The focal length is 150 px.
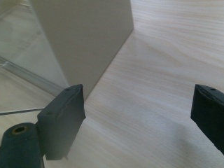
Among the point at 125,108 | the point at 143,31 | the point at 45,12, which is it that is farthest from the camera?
the point at 143,31

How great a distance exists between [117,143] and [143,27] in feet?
0.487

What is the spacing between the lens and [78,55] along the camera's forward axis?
0.132 meters

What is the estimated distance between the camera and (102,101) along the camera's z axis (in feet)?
0.524

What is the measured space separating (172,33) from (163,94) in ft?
0.282

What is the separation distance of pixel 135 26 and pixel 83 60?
10.4 centimetres

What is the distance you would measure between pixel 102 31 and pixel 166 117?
0.330 feet

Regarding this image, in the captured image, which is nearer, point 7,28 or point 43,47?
point 43,47

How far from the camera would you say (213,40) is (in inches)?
6.41

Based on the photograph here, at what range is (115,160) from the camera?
0.128 metres

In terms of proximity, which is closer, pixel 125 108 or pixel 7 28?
pixel 125 108

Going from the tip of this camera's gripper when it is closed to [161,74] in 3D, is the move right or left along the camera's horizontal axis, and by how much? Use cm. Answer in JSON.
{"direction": "right", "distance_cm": 3.5}

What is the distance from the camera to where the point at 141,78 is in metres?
0.162

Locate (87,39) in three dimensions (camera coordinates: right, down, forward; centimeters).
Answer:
(-2.1, -3.9, 13.5)

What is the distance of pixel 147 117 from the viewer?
139 millimetres

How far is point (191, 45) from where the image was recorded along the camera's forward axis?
167mm

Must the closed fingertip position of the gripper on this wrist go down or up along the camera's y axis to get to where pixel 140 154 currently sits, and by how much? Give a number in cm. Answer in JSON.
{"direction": "down", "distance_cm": 5.3}

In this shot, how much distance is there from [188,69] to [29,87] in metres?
0.187

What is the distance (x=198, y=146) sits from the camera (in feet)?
0.384

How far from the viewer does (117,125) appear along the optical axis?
0.143 metres

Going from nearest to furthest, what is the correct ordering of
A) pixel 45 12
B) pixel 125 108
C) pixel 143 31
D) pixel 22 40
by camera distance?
pixel 45 12 < pixel 125 108 < pixel 143 31 < pixel 22 40

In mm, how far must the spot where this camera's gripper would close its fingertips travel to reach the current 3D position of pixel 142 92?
44

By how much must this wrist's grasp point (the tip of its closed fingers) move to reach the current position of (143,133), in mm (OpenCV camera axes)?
(10, 38, 22)

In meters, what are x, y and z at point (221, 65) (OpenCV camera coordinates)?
(0.112, -0.019, 0.146)

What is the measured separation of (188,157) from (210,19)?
16.6 centimetres

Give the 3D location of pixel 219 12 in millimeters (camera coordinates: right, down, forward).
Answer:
(137, -90, 181)

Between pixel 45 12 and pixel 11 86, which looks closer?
pixel 45 12
